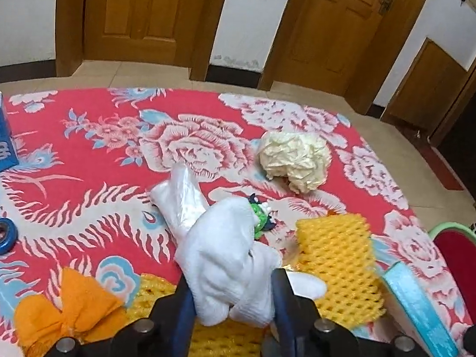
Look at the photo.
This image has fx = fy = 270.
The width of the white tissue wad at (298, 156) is 6 cm.
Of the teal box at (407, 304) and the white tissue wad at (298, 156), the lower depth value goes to the teal box.
